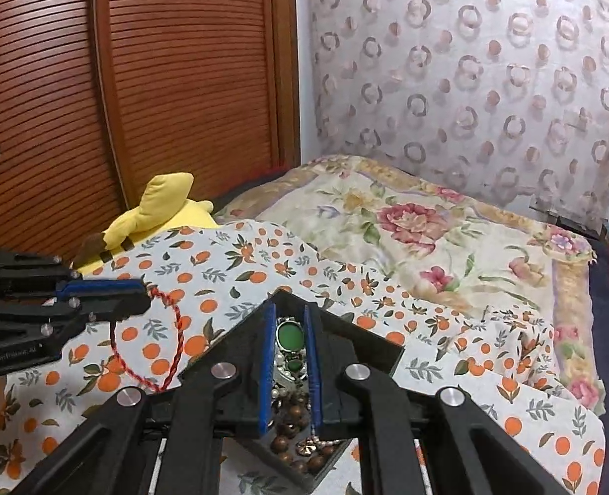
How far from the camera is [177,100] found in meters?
0.839

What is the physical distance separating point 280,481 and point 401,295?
23.67 inches

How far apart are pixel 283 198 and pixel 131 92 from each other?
2.057 ft

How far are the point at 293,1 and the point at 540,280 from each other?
7.051ft

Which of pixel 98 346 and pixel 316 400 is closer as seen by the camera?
pixel 316 400

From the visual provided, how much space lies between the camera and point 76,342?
0.282 m

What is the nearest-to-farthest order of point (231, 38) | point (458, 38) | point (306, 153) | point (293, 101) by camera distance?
point (231, 38) → point (458, 38) → point (293, 101) → point (306, 153)

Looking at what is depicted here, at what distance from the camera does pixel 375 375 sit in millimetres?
81

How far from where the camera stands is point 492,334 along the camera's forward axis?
0.512 meters

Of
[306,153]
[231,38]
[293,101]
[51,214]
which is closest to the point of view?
[51,214]

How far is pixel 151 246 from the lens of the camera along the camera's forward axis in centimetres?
44.1

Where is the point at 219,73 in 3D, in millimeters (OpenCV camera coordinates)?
(-297, -618, 935)

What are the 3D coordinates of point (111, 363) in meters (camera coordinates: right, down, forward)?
(-0.207, 0.128, 0.266)

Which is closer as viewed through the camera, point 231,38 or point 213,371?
point 213,371

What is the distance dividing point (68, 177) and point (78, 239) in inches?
7.69

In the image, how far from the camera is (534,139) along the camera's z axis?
1.374m

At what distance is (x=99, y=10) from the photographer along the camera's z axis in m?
0.484

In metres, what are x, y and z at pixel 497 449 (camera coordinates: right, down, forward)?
(0.047, 0.048, 0.050)

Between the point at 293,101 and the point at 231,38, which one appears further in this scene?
the point at 293,101

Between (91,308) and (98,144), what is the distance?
810mm

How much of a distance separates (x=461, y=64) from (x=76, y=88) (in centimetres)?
191.5

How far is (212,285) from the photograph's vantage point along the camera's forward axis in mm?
375

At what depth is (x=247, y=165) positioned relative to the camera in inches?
48.37
